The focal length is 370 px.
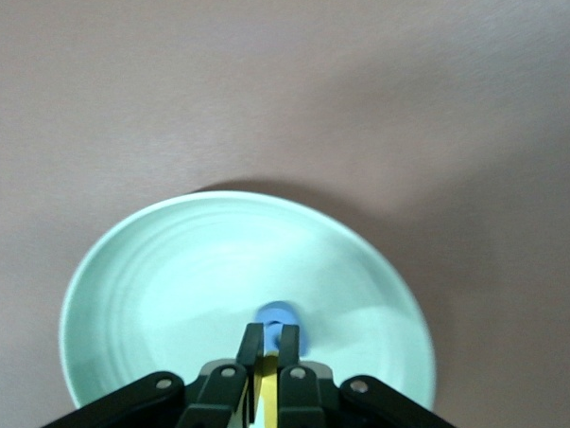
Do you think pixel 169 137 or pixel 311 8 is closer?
pixel 311 8

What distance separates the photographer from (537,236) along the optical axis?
182mm

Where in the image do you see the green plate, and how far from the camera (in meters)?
(159, 271), 0.208 meters

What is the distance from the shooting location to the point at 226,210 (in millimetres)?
187

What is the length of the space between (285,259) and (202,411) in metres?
0.110

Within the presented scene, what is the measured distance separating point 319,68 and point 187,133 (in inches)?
2.95

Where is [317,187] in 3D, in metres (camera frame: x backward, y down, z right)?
(-0.191, -0.013, 0.017)

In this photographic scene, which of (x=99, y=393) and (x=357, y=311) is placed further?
(x=99, y=393)

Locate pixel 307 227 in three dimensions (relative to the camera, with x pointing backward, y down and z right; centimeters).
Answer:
(-18.4, 0.7, 1.1)

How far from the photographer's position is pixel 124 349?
22.2cm

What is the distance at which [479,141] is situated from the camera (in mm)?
176

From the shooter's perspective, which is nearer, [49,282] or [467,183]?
[467,183]

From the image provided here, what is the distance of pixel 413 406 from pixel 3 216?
240mm

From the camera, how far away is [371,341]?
0.651 feet

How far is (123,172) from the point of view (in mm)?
203

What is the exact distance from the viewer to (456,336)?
199 mm

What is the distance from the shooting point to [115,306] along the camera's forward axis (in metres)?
0.214

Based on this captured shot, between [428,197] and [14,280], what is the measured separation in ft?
0.817
